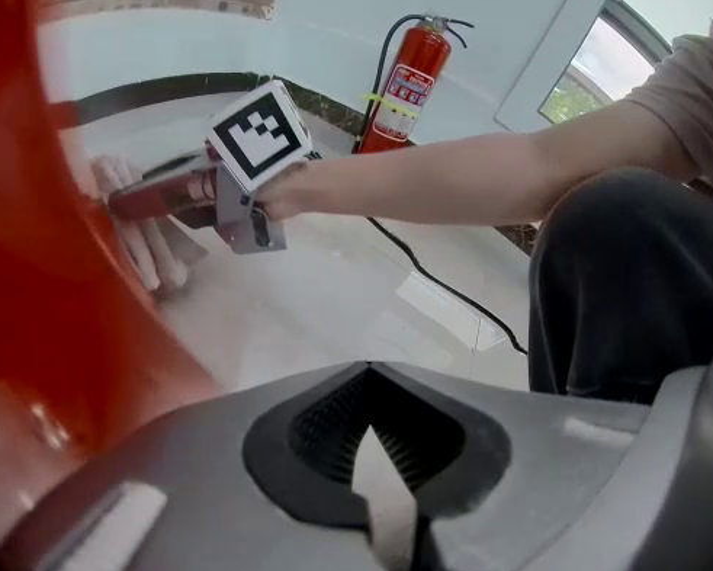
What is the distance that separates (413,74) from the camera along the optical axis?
0.380 metres

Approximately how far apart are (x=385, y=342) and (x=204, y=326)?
243 millimetres

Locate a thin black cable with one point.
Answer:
(458, 294)

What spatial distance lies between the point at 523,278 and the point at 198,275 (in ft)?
2.600

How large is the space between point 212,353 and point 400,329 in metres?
0.258

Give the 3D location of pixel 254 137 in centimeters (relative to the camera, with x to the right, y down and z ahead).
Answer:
(-7.8, -10.9, 13.3)

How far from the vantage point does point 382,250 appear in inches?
16.62

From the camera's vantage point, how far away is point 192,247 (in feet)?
0.945

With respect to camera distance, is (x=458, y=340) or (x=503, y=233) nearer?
(x=458, y=340)

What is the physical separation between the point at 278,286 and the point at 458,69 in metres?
0.782

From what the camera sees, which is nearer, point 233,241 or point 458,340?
point 233,241

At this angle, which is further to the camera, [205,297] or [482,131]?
[482,131]

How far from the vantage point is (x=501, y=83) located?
40.0cm

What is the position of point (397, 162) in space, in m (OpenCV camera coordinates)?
(0.039, -0.117, 0.186)

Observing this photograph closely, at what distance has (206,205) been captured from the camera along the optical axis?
0.562ft

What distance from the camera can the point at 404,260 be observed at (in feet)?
1.404

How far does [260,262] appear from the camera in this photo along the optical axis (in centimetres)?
31.9

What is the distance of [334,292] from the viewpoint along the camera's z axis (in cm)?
33.5
